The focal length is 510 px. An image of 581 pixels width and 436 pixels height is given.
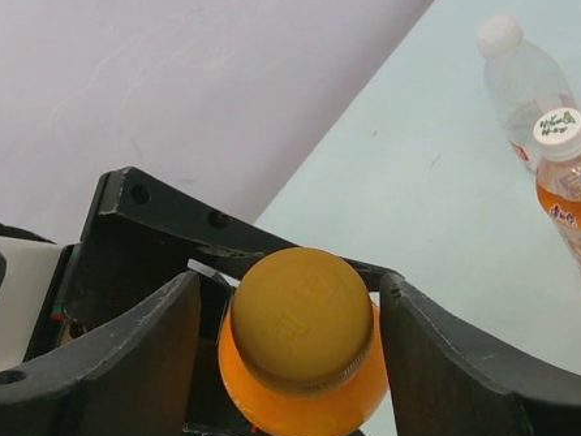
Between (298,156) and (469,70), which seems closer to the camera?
(469,70)

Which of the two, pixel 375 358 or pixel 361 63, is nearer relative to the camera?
pixel 375 358

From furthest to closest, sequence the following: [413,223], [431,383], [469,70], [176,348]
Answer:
[469,70]
[413,223]
[176,348]
[431,383]

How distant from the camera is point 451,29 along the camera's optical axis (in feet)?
2.668

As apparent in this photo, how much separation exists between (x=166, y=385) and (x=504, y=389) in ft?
0.229

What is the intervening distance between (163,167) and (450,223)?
0.449m

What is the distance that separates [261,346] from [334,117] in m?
0.837

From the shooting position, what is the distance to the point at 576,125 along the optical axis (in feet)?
0.989

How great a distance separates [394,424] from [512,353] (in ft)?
1.530

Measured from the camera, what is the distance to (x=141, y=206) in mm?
189

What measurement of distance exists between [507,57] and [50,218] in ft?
2.110

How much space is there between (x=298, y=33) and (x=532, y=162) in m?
0.490

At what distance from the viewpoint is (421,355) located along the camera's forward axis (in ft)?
0.326

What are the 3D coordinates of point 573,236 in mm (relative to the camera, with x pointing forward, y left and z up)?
(358, -201, -13)

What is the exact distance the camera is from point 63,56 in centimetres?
68.5

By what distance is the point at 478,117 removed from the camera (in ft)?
2.190

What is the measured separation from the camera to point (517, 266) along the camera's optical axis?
0.518 m

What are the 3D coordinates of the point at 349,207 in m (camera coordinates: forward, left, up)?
(0.730, -0.085, 0.015)

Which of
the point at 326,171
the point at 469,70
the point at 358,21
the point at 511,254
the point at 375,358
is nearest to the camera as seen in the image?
the point at 375,358

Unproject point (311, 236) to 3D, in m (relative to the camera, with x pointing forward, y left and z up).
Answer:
(0.748, -0.032, -0.027)

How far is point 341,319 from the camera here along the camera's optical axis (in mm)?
131

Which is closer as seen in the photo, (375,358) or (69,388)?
(69,388)

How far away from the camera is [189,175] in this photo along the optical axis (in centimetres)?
83.4
